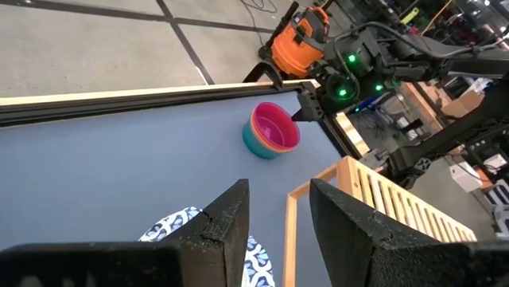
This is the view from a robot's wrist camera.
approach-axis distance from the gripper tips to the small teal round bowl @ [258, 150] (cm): 42.3
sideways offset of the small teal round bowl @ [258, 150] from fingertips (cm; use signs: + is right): -0.7
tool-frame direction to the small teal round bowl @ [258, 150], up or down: down
